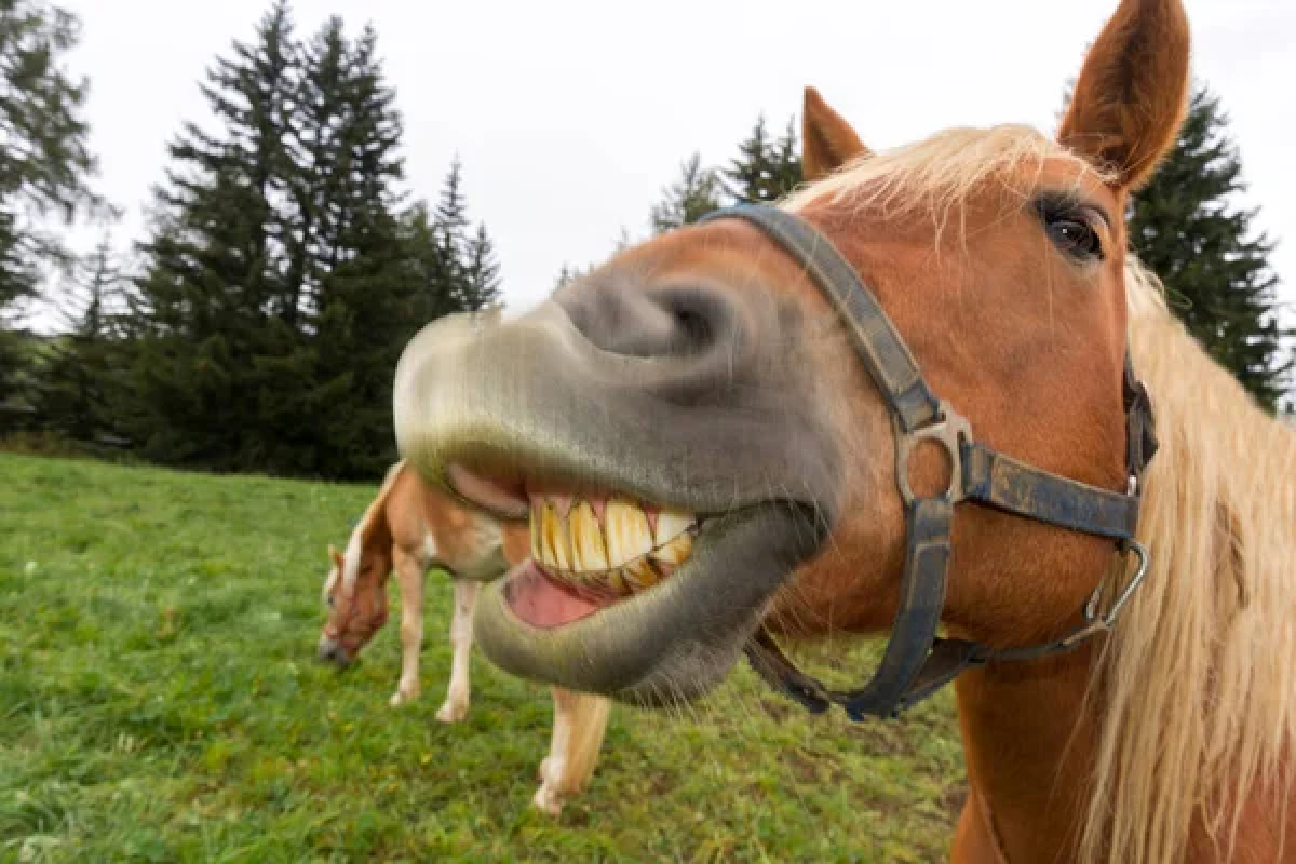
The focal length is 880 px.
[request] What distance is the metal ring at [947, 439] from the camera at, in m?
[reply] Roughly 0.495 m from the viewpoint.
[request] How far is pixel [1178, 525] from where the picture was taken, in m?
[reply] It's 0.618 m away.
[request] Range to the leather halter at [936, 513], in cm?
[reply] 48.7 cm, roughly.
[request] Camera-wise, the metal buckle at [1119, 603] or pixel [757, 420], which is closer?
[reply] It looks like pixel [757, 420] is nearer.
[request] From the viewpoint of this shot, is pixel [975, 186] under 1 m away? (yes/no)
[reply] Yes
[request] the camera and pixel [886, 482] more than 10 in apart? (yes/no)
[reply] Yes
